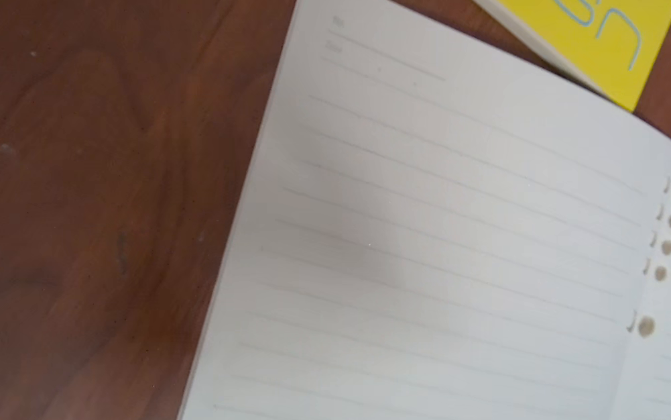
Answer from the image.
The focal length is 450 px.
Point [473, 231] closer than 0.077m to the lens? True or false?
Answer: False
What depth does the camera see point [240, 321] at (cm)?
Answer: Approximately 12.3cm
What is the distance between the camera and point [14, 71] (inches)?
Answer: Approximately 4.1in
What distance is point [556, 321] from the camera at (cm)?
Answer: Approximately 15.5cm
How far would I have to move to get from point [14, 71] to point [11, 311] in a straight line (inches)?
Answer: Approximately 2.0in
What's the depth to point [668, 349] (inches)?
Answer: Approximately 6.8in
